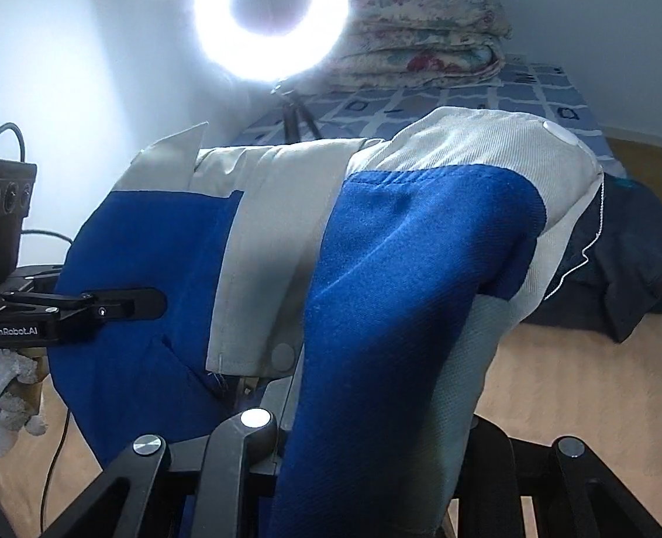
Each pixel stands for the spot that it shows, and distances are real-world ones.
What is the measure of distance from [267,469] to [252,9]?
633 millimetres

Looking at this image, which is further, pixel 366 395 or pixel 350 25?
pixel 350 25

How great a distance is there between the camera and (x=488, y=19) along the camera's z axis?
2.542ft

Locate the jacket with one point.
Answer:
(410, 271)

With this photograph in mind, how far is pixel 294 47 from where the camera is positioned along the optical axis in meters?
0.53

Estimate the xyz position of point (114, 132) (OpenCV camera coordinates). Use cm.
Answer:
(-50.3, -30.5, 68.0)

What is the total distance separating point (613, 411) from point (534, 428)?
0.09m

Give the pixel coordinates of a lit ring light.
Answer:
(269, 8)

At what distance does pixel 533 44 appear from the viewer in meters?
1.11

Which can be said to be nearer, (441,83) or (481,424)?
(481,424)

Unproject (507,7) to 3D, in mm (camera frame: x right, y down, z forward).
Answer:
(706, -1053, 1045)

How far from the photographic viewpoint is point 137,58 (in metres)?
0.67

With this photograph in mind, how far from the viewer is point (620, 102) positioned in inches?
43.12

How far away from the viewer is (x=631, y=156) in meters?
1.07

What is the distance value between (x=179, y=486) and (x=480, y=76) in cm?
117.1

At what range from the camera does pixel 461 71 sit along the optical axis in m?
0.91

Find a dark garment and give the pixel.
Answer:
(626, 265)

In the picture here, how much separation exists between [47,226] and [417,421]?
2.649ft

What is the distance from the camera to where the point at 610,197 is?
1.218 ft

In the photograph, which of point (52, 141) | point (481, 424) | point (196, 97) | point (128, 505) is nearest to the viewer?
point (128, 505)
